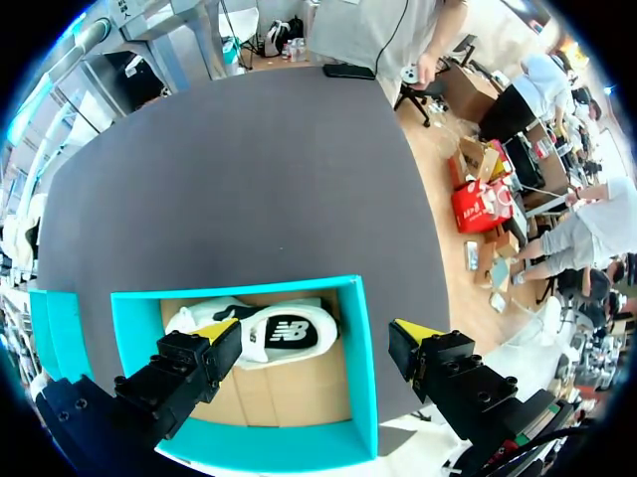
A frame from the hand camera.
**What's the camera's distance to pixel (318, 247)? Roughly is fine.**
0.38 metres

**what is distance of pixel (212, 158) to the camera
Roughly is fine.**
0.41 metres

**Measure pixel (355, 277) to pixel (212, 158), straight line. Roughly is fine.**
0.40 metres

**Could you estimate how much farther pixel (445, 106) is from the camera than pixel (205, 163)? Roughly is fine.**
1.11 metres

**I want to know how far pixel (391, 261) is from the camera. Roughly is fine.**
0.39 metres

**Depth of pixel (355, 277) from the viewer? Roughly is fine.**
0.23 metres

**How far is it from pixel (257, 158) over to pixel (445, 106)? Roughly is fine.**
2.18 metres

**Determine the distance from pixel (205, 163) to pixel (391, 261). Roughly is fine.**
0.45 metres

